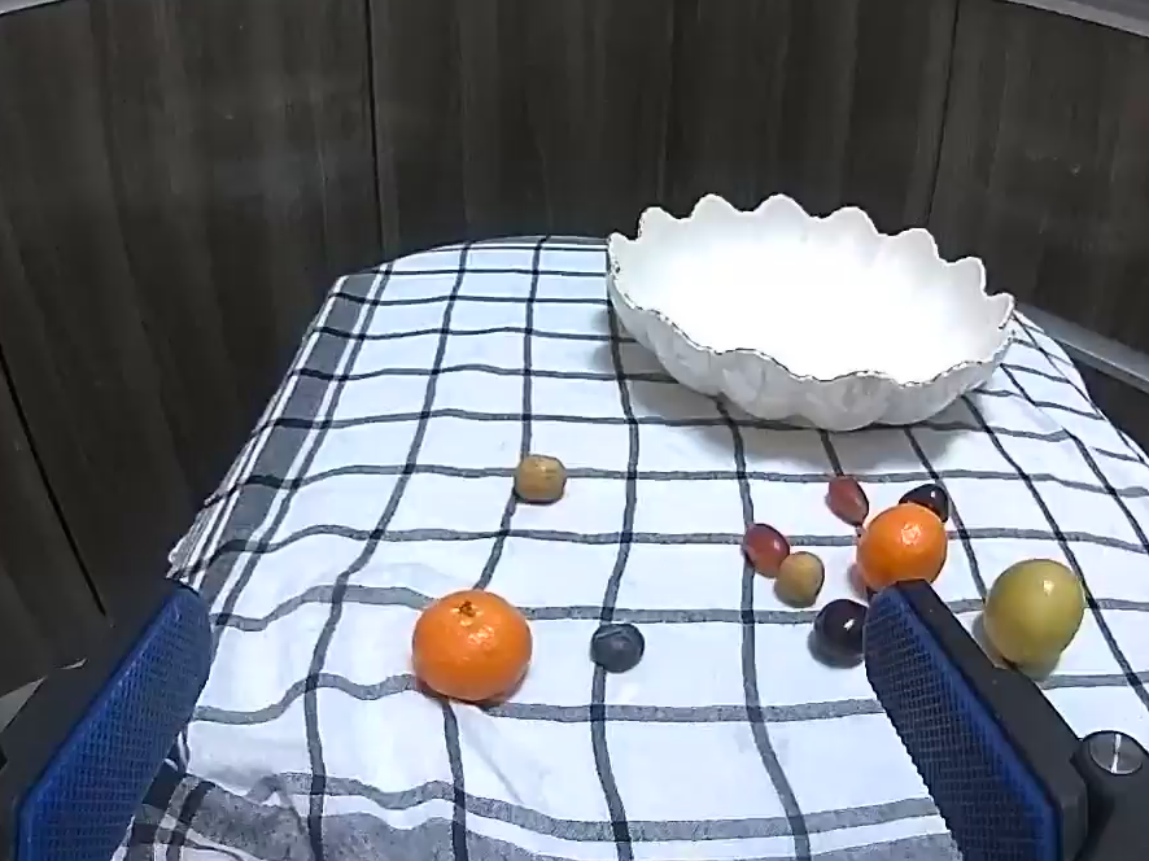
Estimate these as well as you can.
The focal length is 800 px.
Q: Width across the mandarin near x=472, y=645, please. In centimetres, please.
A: About 4.7 cm across.
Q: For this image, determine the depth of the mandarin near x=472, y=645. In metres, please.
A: Looks like 0.291 m.
